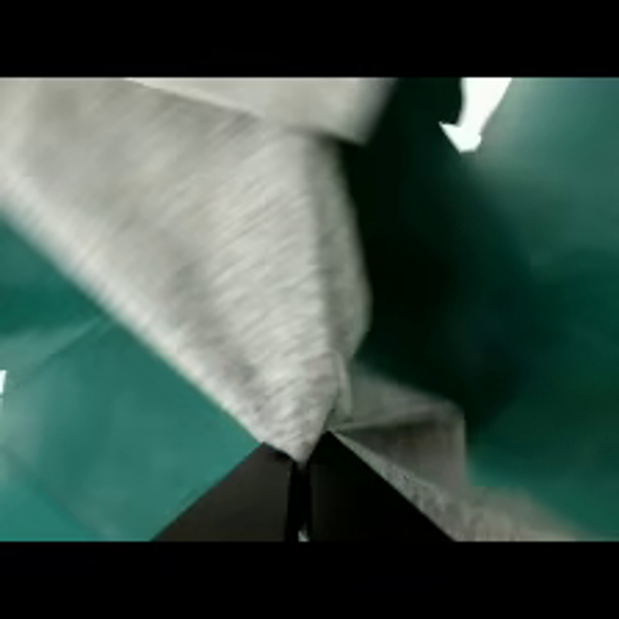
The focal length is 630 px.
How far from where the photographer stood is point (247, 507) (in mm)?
115

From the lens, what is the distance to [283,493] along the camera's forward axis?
0.400 feet

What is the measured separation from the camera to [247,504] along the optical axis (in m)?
0.116

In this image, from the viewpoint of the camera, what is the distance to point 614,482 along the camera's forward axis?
0.163 meters

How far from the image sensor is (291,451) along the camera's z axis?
142mm

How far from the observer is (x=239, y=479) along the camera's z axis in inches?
5.02

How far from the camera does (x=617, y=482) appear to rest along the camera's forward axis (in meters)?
0.163

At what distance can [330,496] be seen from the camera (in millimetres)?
121

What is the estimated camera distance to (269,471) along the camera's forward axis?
132mm
